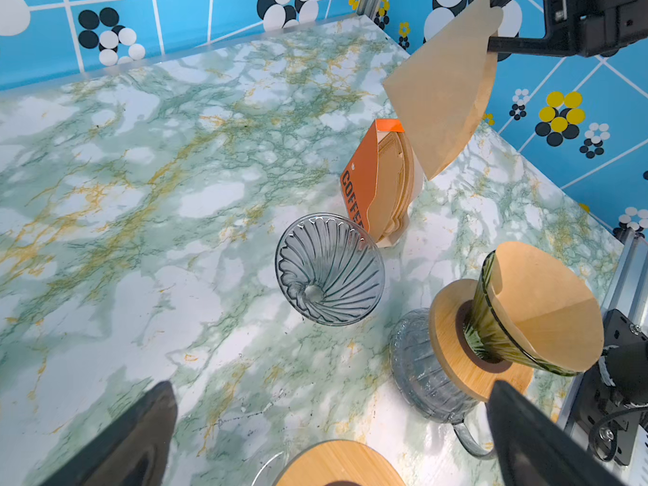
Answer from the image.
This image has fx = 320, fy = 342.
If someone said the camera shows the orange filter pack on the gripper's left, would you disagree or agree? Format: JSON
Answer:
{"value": "disagree"}
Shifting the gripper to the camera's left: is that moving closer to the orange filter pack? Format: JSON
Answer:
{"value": "no"}
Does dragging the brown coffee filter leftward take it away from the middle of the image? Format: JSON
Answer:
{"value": "no"}
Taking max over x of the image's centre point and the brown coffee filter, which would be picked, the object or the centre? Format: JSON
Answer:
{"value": "the object"}
